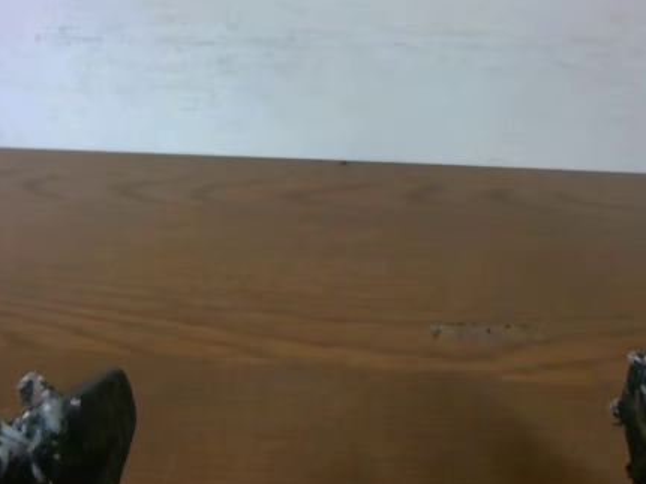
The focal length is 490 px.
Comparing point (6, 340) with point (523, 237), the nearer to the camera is point (6, 340).
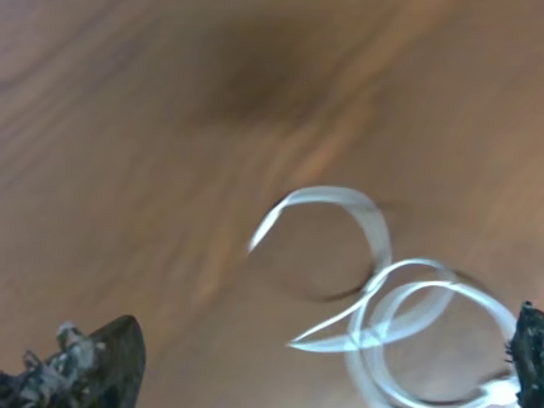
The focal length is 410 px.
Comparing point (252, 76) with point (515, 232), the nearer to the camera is point (515, 232).
